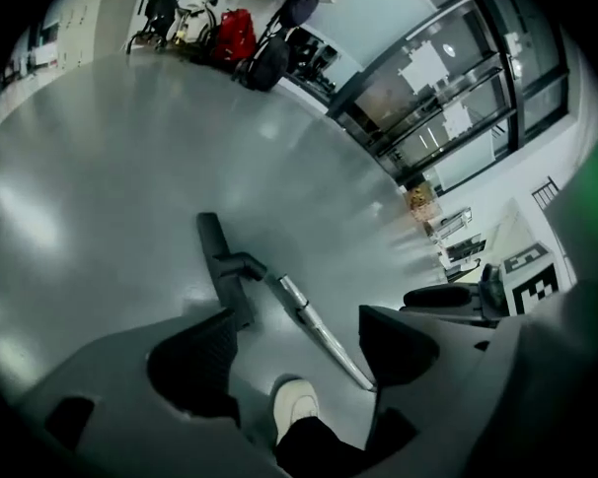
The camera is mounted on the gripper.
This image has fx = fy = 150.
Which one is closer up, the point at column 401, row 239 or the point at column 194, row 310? The point at column 194, row 310.
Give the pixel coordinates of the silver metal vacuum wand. column 318, row 329
